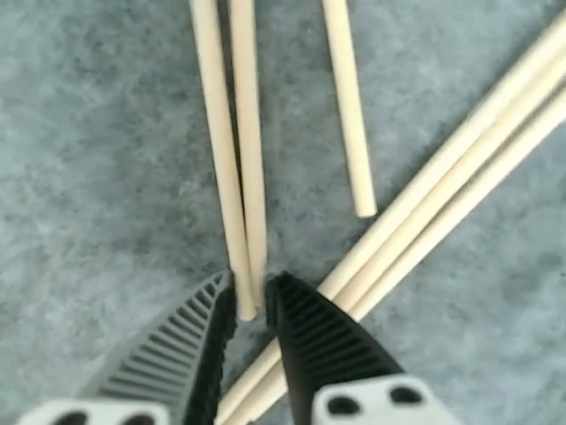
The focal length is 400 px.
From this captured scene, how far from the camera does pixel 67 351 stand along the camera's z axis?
0.148m

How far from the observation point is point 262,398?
5.63 inches

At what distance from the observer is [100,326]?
0.143 metres

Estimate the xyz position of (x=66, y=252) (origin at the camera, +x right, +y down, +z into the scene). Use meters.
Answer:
(-0.067, 0.014, 0.130)

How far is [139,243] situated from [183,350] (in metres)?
0.049

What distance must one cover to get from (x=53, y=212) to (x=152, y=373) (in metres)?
0.067

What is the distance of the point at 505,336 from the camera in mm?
138

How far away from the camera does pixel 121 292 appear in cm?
13.7

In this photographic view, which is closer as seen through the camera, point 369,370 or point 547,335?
point 369,370

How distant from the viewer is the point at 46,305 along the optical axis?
139 millimetres

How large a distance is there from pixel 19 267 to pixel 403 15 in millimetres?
137

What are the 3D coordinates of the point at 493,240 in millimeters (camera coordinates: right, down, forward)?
(66, 9, 122)

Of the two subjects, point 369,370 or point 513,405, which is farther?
point 513,405

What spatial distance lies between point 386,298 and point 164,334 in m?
0.074

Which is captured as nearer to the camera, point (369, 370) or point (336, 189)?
point (369, 370)

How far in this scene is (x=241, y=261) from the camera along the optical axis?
0.411ft

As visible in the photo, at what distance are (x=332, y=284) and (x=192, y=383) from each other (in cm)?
6.1

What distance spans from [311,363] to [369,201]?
0.053 metres

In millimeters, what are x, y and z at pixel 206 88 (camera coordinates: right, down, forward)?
(-18, -31, 105)

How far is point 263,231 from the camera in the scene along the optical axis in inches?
4.85

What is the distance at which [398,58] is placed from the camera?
10.6 centimetres
